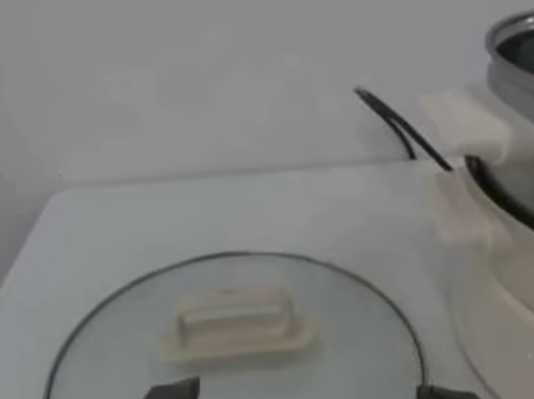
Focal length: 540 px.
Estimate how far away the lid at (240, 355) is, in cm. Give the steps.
True size ≈ 27.7 cm
Endpoints: (50, 381), (413, 332)
Size in the image = √((413 - 50)² + (381 - 332)²) = 366 px
Distance from the camera = focal length · true size / size in the image = 540 · 27.7 / 366 = 40.9 cm
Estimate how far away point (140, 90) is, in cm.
58.6
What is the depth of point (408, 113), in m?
0.630
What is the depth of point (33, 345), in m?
0.429
